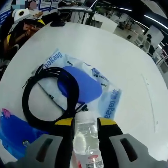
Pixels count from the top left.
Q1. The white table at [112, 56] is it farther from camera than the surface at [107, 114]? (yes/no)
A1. yes

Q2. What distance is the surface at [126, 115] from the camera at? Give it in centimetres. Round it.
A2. about 17 centimetres

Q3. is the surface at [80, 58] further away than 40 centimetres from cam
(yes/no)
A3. no

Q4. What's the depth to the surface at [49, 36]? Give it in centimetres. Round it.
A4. about 27 centimetres

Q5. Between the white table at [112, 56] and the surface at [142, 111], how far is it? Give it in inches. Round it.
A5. about 10 inches

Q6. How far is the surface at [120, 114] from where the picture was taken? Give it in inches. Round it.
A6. about 7 inches

